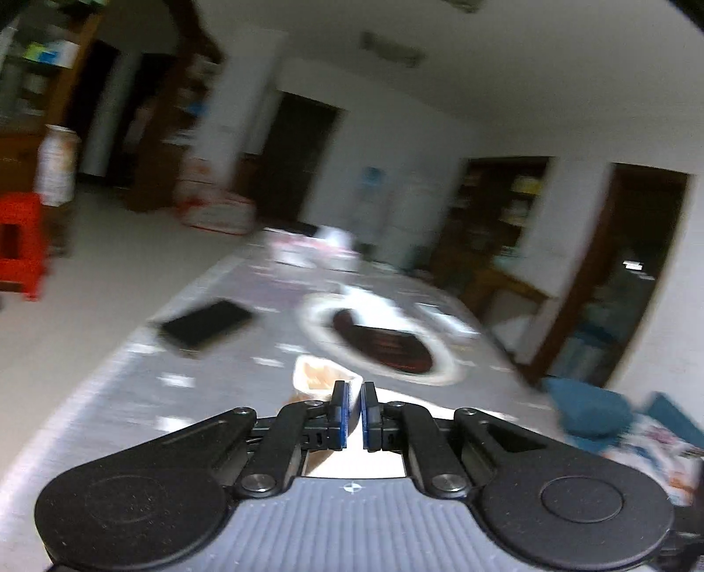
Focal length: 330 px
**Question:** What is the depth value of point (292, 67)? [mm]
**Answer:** It's roughly 3795 mm from the lens.

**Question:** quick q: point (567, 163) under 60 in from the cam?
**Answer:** No.

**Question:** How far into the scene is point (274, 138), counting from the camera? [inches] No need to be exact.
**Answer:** Approximately 167 in.

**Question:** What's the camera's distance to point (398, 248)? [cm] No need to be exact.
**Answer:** That's 471 cm.

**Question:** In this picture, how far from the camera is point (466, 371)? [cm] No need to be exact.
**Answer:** It's roughly 60 cm from the lens.

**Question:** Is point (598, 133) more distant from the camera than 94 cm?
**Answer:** Yes.

